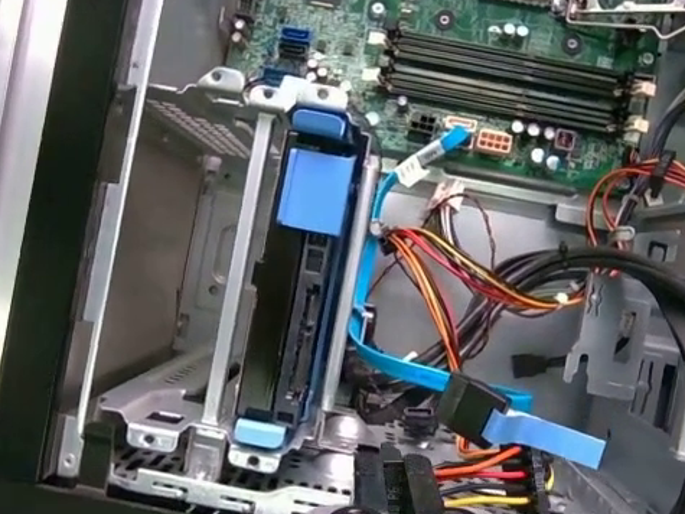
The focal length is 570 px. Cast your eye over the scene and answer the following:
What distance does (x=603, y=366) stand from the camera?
28.3 centimetres

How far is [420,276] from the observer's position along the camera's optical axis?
282 millimetres

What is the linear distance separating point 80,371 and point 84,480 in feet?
0.113

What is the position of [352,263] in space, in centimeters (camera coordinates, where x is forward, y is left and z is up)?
(20.1, -0.4, -0.2)

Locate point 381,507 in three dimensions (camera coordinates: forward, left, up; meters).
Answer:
(0.117, -0.008, -0.052)

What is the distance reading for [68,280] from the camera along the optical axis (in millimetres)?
178

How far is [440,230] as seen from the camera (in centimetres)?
31.9

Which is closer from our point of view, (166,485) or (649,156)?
(166,485)

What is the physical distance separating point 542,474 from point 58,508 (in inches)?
5.94

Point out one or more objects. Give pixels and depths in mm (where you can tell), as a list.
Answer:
- disk (310, 309): 197 mm
- drive cage (208, 340)

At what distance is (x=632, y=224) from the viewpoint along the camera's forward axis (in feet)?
1.002

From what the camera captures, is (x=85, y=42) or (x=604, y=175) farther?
(x=604, y=175)

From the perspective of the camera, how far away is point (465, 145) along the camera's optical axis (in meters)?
0.320

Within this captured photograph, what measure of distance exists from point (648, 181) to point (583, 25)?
97 millimetres

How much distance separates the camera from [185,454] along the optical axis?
0.196 m

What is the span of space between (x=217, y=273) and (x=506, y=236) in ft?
0.577

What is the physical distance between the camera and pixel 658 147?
0.314m

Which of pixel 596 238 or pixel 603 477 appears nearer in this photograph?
pixel 603 477
